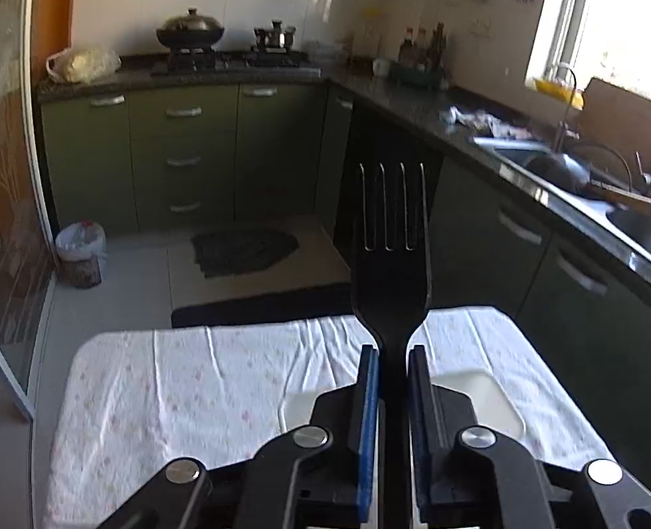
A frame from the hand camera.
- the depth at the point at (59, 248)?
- ~57.8 in
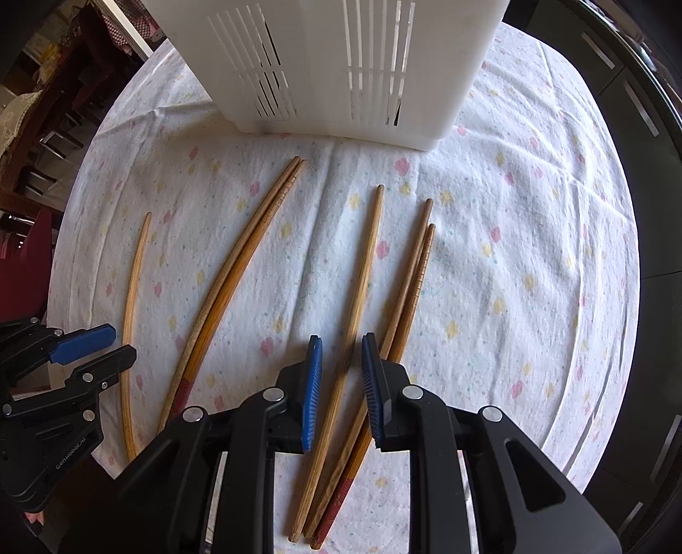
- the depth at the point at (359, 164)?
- ~5.4 in
